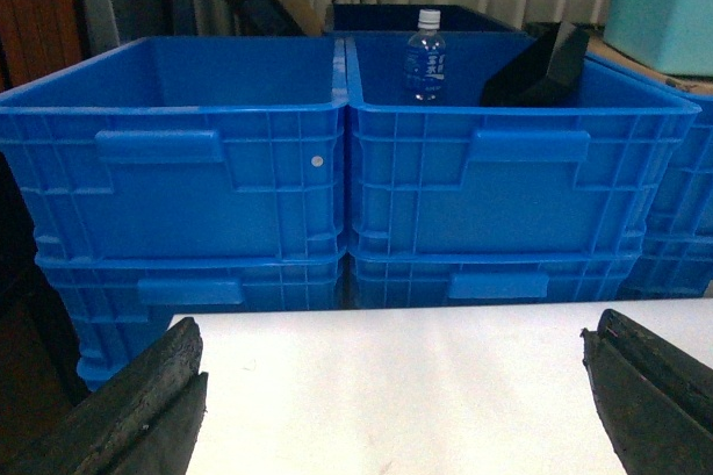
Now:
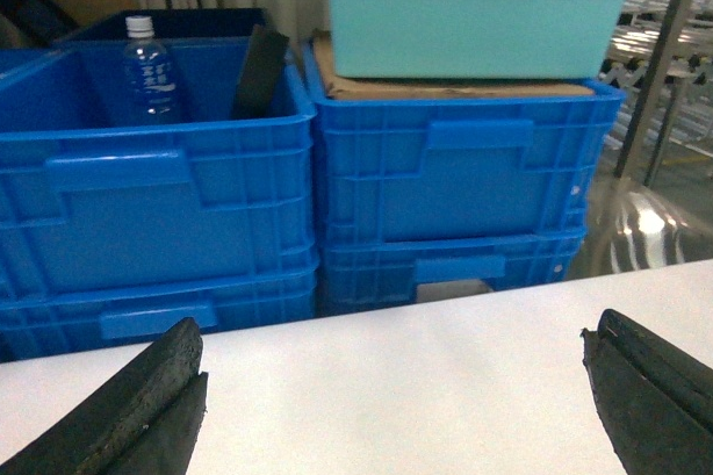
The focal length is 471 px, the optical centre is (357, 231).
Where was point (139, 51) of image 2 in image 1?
[424, 42]
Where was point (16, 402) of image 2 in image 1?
[403, 345]
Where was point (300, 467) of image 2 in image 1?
hidden
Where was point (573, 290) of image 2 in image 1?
out of view
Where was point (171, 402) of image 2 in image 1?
on the gripper
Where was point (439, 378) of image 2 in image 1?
out of view
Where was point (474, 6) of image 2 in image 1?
out of view
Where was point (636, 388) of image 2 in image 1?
on the gripper
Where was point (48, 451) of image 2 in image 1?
on the gripper
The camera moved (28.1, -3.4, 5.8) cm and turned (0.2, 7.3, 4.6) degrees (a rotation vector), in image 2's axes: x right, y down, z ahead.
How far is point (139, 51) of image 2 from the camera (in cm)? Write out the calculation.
Match in image 1: (424, 42)
Lens distortion: small
Without the rotation = (424, 42) rotated by (-0.2, -7.3, -4.6) degrees = (348, 43)
Shift in x = 348 - 139 = 209 px
Pixels from centre = 348 - 357 = -9 px
Depth = (focal length · move right - pixels from centre · move ahead) / shift = (471 · 28.1 - (-9) · 5.8) / 209 = (13235.1 - (-52.2)) / 209 = 13287.3 / 209 = 63.6 cm
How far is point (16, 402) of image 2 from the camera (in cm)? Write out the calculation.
Match in image 1: (403, 345)
Lens distortion: small
Without the rotation = (403, 345) rotated by (-0.2, -7.3, -4.6) degrees = (352, 344)
Shift in x = 352 - 16 = 336 px
Pixels from centre = 352 - 357 = -5 px
Depth = (focal length · move right - pixels from centre · move ahead) / shift = (471 · 28.1 - (-5) · 5.8) / 336 = (13235.1 - (-29)) / 336 = 13264.1 / 336 = 39.5 cm
